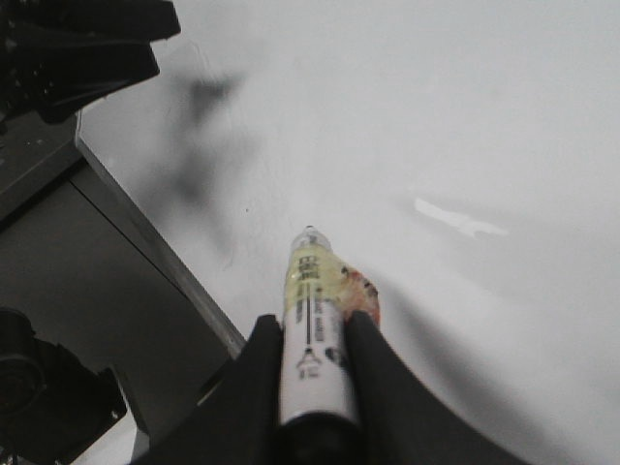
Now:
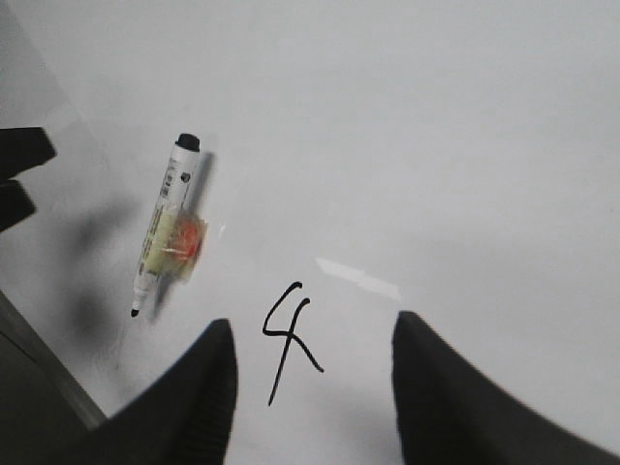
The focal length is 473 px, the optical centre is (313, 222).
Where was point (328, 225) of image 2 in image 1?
[468, 101]
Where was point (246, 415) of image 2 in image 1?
hidden
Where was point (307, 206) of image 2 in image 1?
[441, 82]
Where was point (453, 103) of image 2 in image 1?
out of view
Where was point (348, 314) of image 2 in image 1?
[486, 205]
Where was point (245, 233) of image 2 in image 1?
[363, 122]
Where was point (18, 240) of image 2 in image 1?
[141, 148]
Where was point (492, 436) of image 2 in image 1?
on the gripper
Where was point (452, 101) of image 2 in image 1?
out of view
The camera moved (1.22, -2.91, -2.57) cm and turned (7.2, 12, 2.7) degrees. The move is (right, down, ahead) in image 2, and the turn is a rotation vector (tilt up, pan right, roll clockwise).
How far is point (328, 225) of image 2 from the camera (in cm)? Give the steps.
Same point in image 1: (468, 101)
Lens distortion: small
Corrected for the turn = (468, 101) rotated by (-7.2, -12, -2.7) degrees = (357, 162)
Disparity in y = 162 - 225 = -63 px
Pixels from centre = 162 - 222 = -60 px
Depth = (focal length × move down - pixels from centre × move ahead) / disparity = (473 × (-2.91) - (-60) × (-2.57)) / (-63) = (-1376.43 - 154.2) / (-63) = -1530.63 / (-63) = 24.3 cm
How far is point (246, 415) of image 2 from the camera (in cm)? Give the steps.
Same point in image 1: hidden, so can't triangulate
Estimated depth ≈ 27.8 cm
